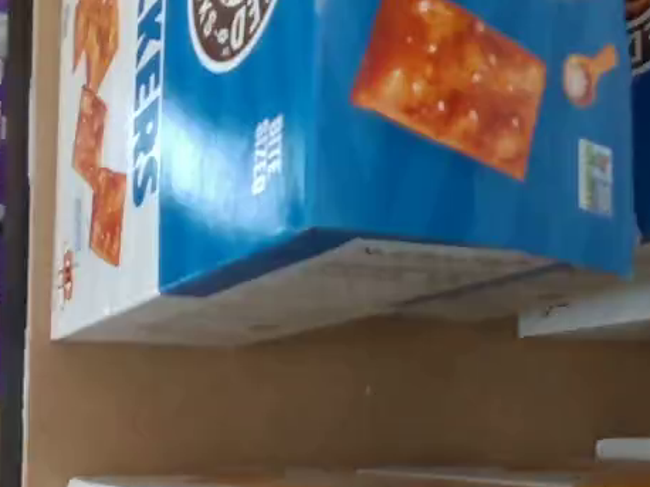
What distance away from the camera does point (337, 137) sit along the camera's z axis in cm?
13.9

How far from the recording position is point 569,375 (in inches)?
17.15

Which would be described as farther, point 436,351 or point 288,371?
point 436,351

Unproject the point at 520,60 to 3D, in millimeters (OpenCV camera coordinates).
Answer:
(34, -32, 155)

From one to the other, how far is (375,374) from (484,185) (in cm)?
24.5

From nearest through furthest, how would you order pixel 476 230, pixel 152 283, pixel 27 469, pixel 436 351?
pixel 476 230
pixel 152 283
pixel 27 469
pixel 436 351

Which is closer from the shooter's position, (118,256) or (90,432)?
(118,256)

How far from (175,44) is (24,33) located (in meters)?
0.186

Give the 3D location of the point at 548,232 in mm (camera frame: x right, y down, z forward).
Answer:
(39, -2, 151)

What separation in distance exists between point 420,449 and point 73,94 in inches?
8.37

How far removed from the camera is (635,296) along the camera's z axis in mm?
362

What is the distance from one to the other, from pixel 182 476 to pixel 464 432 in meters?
0.159

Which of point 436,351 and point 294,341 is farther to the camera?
point 436,351

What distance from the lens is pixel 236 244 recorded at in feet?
0.532

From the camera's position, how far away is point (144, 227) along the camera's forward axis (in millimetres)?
216

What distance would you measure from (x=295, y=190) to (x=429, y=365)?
0.270 m

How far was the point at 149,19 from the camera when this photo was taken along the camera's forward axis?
229mm

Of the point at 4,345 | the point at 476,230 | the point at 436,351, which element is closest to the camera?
the point at 476,230

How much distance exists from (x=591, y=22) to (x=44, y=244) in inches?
8.86

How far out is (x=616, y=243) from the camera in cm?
16.2

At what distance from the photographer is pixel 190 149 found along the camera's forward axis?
0.627ft

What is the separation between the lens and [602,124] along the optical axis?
0.164m

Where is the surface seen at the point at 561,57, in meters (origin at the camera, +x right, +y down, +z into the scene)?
(0.043, -0.034, 0.161)
